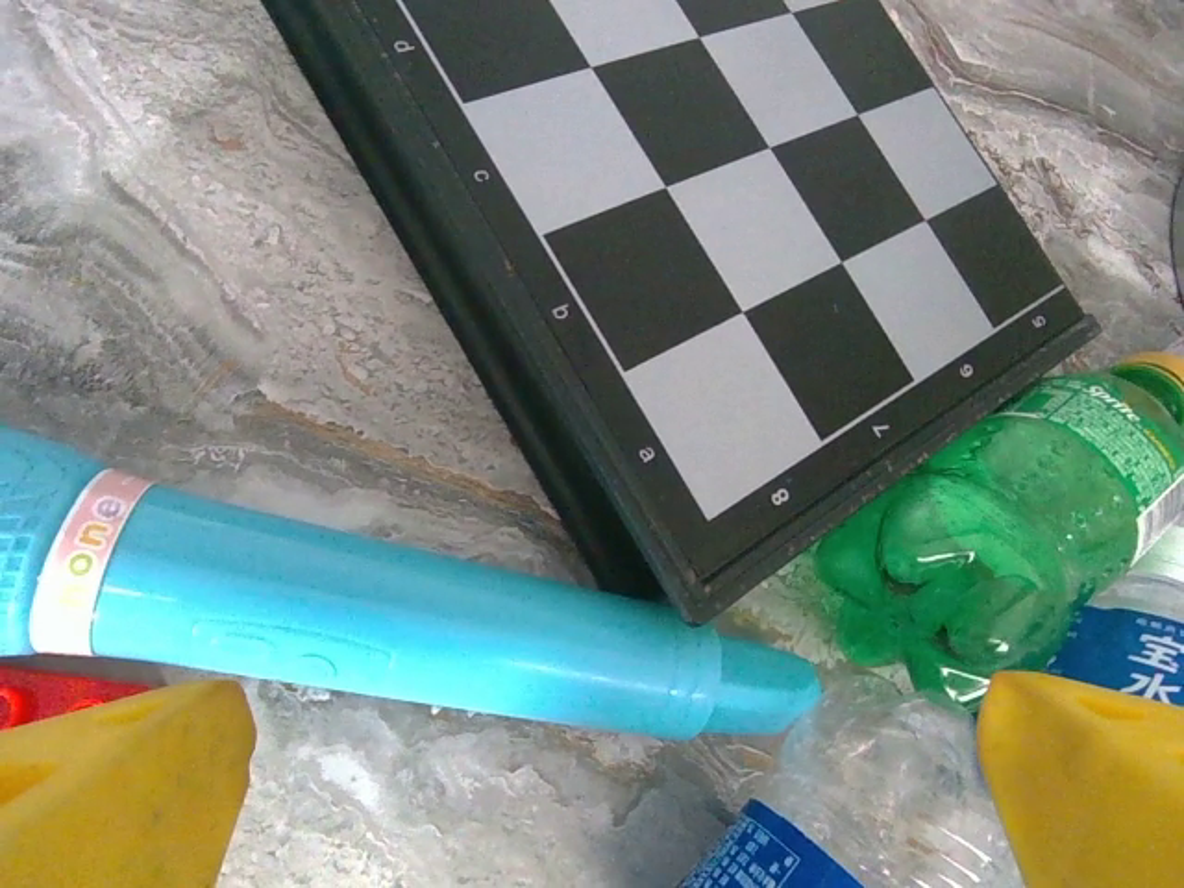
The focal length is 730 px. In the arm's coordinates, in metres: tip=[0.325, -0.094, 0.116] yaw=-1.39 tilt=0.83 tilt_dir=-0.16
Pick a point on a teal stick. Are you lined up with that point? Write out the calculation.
Teal stick: pixel (407, 620)
Where the gripper would land, going straight down: (494, 706)
Offset right in the image ≈ -0.020 m
Offset up in the image ≈ 0.017 m
Image right, in the arm's axes = (cos(yaw), sin(yaw)) = (cos(-1.39), sin(-1.39)) = (0.180, -0.984)
Image up, in the arm's axes = (-sin(yaw), cos(yaw)) = (0.984, 0.180)
Move = offset right · image right + offset up · image up = -0.020 · (0.180, -0.984) + 0.017 · (0.984, 0.180) = (0.013, 0.023) m
New position = tip + move = (0.325, -0.094) + (0.013, 0.023) = (0.338, -0.071) m
Length of the move = √(0.013² + 0.023²) = 0.026 m
Lined up (within 0.02 m)? 0.026 ≥ 0.02, so no
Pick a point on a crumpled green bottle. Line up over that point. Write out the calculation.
Crumpled green bottle: pixel (979, 537)
Where the gripper would land, going straight down: (494, 706)
Offset right in the image ≈ 0.108 m
Offset up in the image ≈ 0.038 m
Image right, in the arm's axes = (cos(yaw), sin(yaw)) = (cos(-1.39), sin(-1.39)) = (0.180, -0.984)
Image up, in the arm's axes = (-sin(yaw), cos(yaw)) = (0.984, 0.180)
Move = offset right · image right + offset up · image up = 0.108 · (0.180, -0.984) + 0.038 · (0.984, 0.180) = (0.057, -0.099) m
New position = tip + move = (0.325, -0.094) + (0.057, -0.099) = (0.382, -0.193) m
Length of the move = √(0.057² + (-0.099)²) = 0.114 m
Lined up before the move (within 0.02 m)? 0.114 ≥ 0.02, so no
